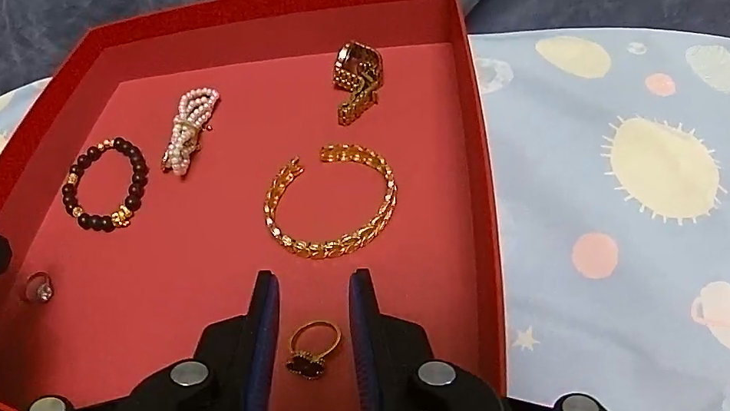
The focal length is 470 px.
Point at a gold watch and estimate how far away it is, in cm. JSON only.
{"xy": [359, 81], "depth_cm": 24.3}
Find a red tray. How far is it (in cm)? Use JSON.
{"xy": [486, 200], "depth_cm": 13.7}
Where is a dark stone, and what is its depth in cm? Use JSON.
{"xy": [313, 347], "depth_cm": 16.4}
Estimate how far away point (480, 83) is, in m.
0.243
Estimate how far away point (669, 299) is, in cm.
13.8
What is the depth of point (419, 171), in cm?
20.7
